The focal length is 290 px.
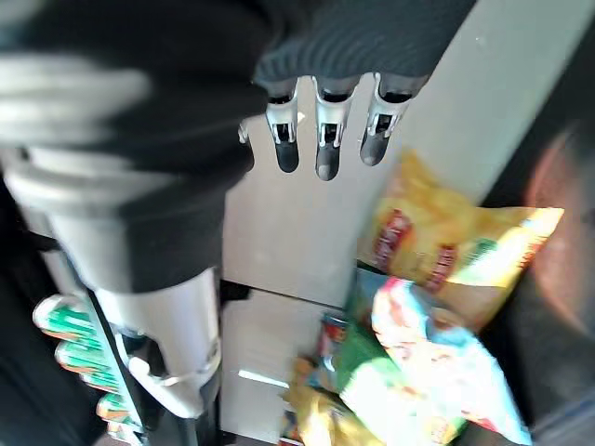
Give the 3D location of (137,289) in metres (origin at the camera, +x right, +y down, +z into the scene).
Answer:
(-0.034, 0.012, 0.069)

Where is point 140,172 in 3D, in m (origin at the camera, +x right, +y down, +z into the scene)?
(-0.025, -0.012, 0.052)

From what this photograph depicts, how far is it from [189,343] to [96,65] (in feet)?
0.22

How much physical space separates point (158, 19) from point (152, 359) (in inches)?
3.04

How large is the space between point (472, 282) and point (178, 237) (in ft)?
1.35

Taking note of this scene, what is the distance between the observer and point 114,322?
76mm

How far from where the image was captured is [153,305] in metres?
0.07

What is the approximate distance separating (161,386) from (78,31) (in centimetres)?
8.5

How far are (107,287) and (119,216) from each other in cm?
2.2

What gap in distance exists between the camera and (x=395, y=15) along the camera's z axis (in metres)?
0.06

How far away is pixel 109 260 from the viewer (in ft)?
0.20

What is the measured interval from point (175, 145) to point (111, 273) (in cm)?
3.3

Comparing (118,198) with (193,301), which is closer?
(118,198)

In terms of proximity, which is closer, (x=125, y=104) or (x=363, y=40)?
(x=125, y=104)

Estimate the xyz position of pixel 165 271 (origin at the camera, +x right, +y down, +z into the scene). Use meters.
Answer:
(-0.027, 0.008, 0.068)

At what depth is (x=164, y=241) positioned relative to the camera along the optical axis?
0.207 ft

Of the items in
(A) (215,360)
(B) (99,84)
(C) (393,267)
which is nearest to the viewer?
(B) (99,84)

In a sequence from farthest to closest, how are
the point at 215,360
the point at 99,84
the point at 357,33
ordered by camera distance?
the point at 215,360 > the point at 357,33 > the point at 99,84

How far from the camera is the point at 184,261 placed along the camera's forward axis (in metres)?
0.07

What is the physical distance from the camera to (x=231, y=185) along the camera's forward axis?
0.216 feet

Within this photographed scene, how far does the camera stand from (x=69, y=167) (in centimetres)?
5.0

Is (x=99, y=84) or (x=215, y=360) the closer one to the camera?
(x=99, y=84)

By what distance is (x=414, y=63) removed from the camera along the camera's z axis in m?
0.08
